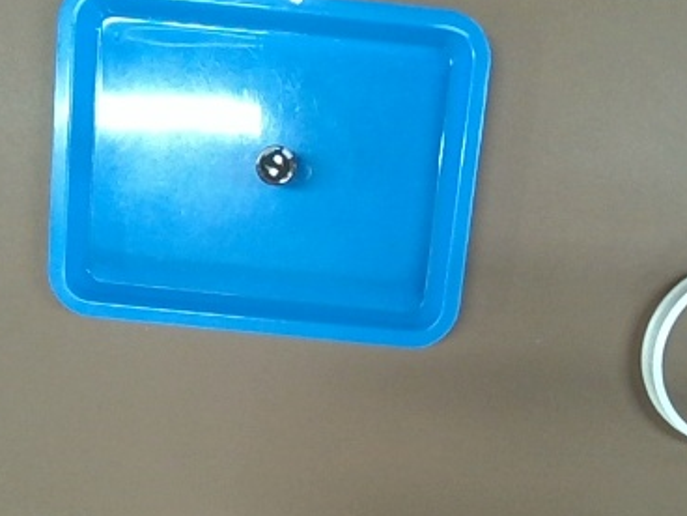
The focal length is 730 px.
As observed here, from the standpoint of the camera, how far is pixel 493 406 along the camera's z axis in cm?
62.7

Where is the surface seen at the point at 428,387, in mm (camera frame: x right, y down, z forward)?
(73, 113, 624)

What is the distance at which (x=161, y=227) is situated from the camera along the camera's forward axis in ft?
1.970

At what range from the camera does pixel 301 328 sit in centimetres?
58.9

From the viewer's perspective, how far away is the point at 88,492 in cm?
62.5

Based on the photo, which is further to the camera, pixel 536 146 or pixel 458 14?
pixel 536 146

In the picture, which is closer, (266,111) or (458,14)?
(458,14)

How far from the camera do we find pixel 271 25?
0.572 meters

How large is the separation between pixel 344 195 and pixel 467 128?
11.2cm

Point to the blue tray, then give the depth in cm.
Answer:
(271, 240), 60.4 cm

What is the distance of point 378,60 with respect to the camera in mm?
590

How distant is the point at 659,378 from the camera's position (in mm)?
603

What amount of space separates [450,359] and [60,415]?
0.342 meters

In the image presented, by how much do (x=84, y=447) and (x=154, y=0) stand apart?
0.376m

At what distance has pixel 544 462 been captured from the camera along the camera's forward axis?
0.634 m

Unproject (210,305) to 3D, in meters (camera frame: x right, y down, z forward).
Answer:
(-0.111, 0.040, 0.597)

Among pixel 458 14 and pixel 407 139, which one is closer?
pixel 458 14

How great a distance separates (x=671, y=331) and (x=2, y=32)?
60.8 centimetres
